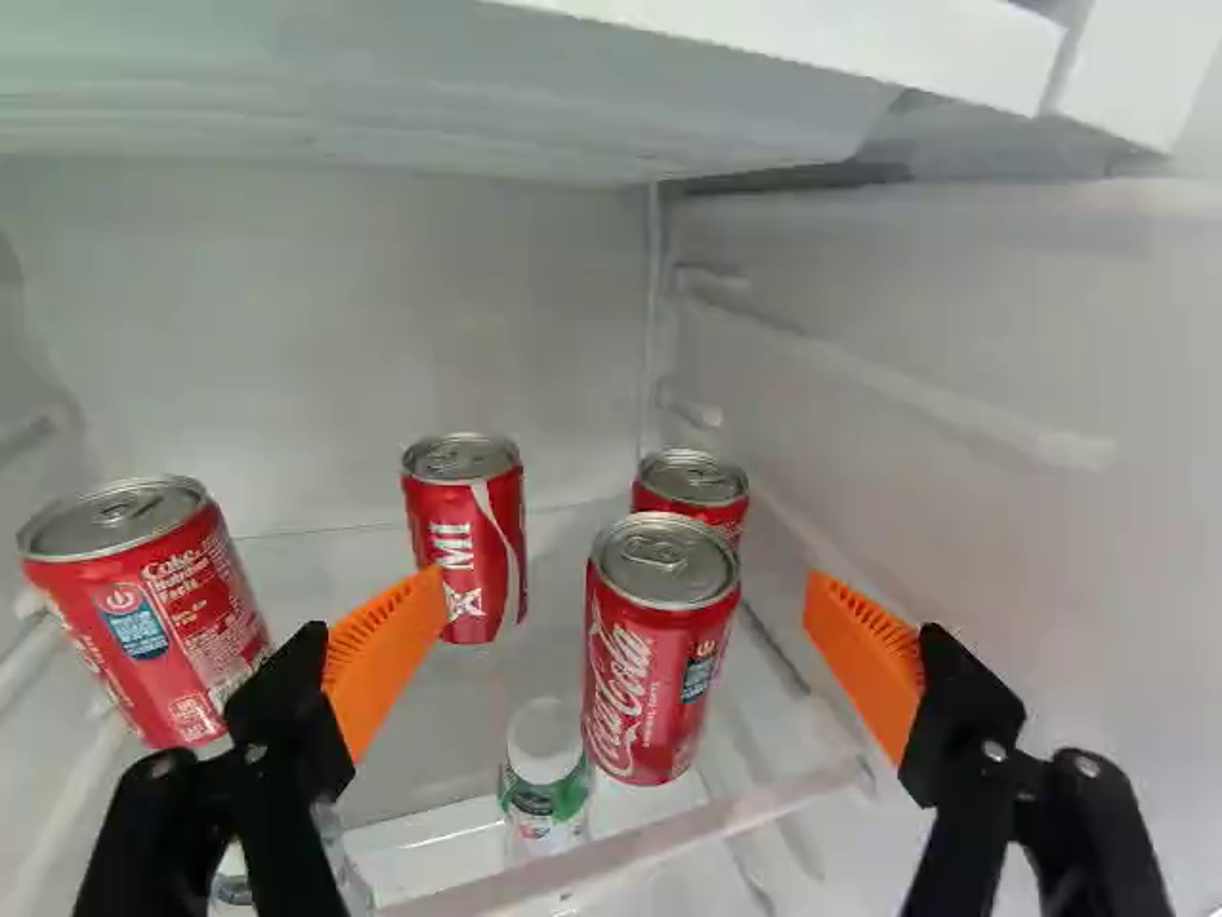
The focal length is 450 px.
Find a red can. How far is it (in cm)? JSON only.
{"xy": [663, 652], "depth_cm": 15.1}
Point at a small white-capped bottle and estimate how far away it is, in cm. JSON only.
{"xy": [548, 774], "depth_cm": 23.2}
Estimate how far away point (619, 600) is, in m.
0.15
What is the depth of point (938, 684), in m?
0.11
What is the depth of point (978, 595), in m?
0.15
